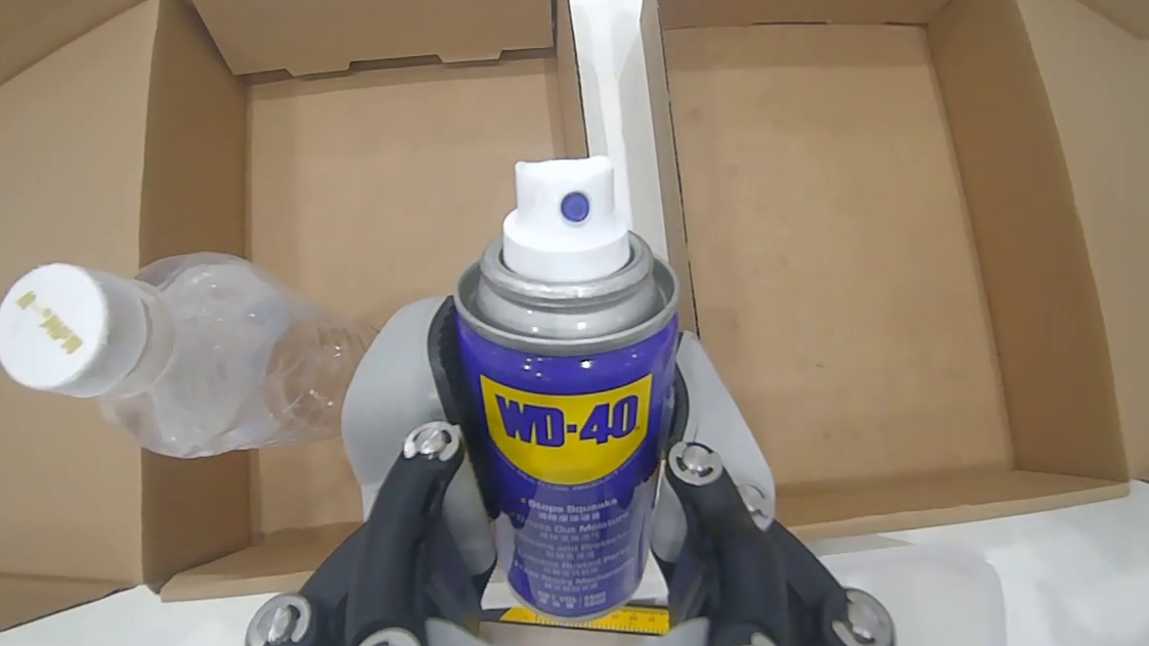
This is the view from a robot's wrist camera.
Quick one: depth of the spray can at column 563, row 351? 0.088 metres
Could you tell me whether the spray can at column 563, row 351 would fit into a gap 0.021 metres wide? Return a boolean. false
